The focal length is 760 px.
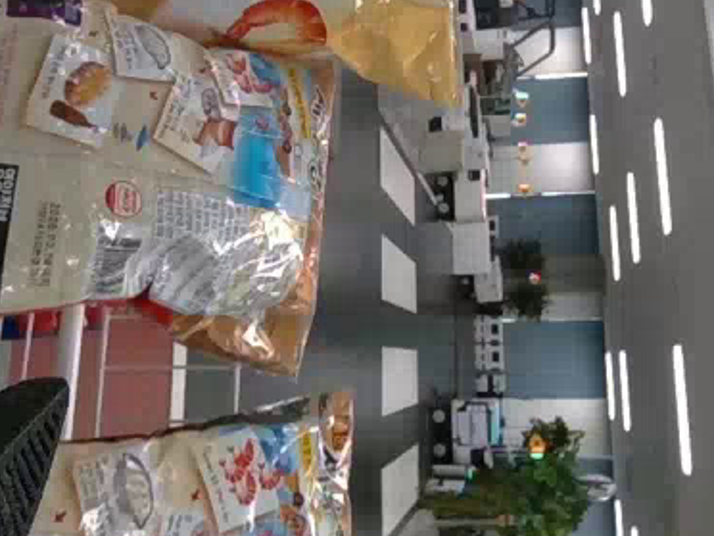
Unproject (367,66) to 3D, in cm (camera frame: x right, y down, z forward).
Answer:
(0.5, -10.3, 37.6)

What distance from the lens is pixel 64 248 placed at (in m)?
0.296

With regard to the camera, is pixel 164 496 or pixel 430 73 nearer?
pixel 164 496

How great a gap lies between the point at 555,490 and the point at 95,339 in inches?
282.16

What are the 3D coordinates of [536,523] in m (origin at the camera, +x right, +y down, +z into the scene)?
(1.578, 2.233, 6.875)

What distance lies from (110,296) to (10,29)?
0.115 meters

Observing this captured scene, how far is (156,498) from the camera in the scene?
0.312 metres

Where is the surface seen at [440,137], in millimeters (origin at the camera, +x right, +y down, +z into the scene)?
(800, -1259, 7170)

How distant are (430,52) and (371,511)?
17.282 ft

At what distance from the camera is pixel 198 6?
14.06 inches

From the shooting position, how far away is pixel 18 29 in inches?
11.48

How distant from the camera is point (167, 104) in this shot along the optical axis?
0.320 meters

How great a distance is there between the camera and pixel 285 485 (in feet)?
1.134

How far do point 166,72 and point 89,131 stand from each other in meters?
0.044

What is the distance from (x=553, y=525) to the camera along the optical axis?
22.699 ft

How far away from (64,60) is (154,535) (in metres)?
0.191

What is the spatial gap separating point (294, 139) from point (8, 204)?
13.5 centimetres

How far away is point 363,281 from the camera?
5331 mm

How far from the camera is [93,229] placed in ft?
0.989

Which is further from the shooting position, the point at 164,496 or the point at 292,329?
the point at 292,329
